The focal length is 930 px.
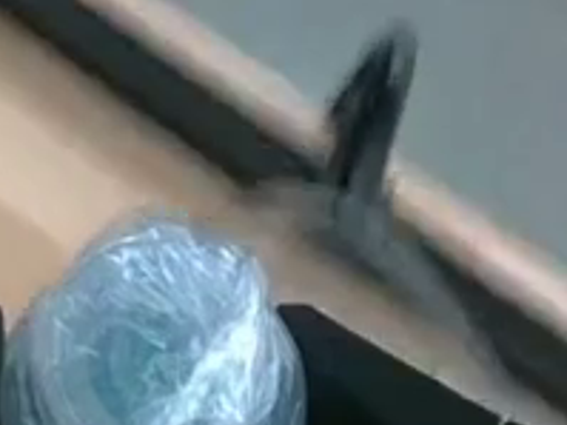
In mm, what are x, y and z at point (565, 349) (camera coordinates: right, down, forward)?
(82, 41, 306)

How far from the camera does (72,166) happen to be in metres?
0.299

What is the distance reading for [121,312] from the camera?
0.094 meters

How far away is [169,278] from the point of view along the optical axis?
9.8cm

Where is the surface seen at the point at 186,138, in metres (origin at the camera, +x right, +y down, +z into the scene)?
(-0.033, -0.025, 0.310)

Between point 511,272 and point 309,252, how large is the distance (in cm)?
6.2

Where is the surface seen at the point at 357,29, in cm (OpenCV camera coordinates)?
(10.0, -26.5, 140.0)

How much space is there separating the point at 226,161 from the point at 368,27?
3.732ft

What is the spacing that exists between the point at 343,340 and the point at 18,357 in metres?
0.033

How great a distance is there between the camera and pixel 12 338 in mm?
94

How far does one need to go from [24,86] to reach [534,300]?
0.176 m

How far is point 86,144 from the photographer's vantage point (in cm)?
30.3

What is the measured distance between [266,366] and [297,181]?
0.696 feet

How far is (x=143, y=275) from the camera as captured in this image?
3.85 inches

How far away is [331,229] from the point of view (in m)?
0.295

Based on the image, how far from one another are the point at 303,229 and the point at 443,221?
42 mm

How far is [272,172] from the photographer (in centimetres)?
30.6

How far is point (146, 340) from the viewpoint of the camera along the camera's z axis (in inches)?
3.62
